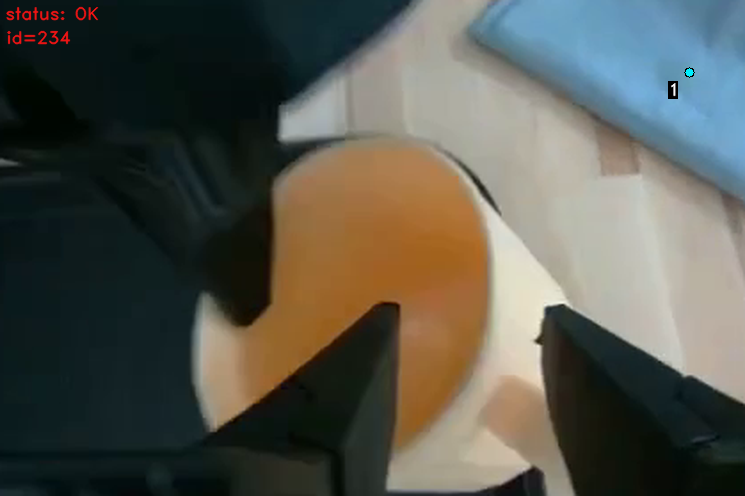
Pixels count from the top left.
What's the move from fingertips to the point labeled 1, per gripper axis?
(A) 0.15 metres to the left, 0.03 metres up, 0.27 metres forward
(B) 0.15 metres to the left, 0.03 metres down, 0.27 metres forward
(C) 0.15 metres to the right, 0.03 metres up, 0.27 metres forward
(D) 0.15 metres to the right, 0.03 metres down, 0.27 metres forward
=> C
